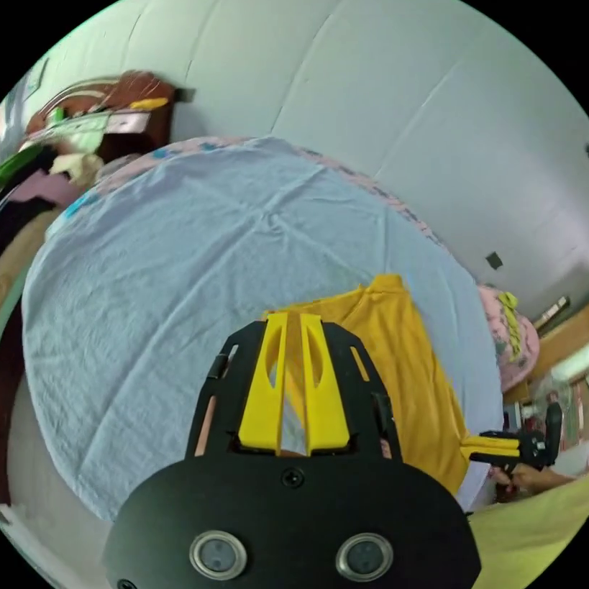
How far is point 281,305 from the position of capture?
281mm

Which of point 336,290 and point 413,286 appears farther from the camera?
point 413,286

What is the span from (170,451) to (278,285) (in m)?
0.251

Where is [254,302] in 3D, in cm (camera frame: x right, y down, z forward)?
(-5.4, 1.0, 26.8)

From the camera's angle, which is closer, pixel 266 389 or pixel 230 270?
pixel 266 389

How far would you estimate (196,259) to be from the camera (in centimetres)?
27.2

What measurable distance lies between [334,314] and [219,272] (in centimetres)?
17.3

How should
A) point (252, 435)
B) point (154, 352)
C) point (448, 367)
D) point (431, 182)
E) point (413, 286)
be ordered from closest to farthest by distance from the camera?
point (252, 435)
point (154, 352)
point (448, 367)
point (413, 286)
point (431, 182)

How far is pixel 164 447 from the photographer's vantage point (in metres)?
0.134

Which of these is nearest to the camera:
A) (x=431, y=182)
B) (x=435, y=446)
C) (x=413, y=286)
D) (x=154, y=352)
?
(x=154, y=352)

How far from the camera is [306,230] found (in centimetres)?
40.7

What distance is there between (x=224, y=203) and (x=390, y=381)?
1.383ft

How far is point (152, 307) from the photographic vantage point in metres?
0.210

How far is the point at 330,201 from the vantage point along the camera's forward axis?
543mm

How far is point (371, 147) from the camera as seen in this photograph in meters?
0.836

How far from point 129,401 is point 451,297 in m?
0.779

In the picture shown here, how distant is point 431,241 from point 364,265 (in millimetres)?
588

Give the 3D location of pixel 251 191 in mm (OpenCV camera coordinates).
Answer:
(-95, -232, 423)

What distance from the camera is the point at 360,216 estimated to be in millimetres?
561

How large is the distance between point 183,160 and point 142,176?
4.32 inches

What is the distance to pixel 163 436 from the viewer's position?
5.52 inches

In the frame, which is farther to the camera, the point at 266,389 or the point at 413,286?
the point at 413,286

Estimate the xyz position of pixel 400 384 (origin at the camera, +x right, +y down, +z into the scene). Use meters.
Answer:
(0.162, 0.131, 0.263)
